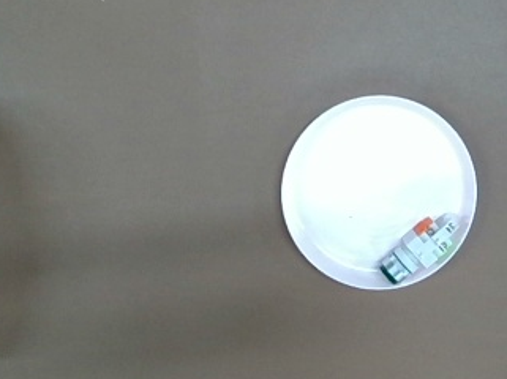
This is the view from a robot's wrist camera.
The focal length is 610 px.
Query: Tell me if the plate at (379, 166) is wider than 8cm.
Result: Yes.
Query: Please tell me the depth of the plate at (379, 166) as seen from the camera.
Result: 58.6cm.
